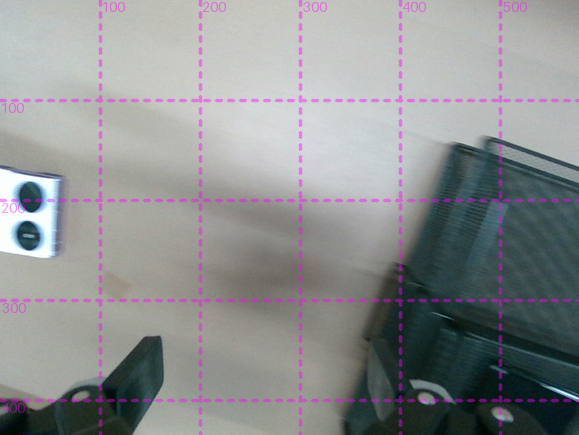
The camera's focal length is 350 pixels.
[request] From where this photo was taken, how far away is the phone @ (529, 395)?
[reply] 0.239 m
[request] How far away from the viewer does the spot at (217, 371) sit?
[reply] 0.391 m
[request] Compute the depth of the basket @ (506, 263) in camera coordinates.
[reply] 0.366 m
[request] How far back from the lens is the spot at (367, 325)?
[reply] 0.380 m
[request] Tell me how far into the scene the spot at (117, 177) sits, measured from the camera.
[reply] 0.361 m
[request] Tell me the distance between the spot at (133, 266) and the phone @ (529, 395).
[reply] 0.367 m
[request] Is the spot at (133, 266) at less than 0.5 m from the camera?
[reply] yep
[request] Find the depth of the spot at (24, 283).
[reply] 0.381 m
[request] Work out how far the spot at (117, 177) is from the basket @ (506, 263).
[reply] 0.417 m
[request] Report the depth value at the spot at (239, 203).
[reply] 0.363 m
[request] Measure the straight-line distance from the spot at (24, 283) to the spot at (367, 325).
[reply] 0.378 m
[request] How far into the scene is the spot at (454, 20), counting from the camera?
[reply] 0.334 m
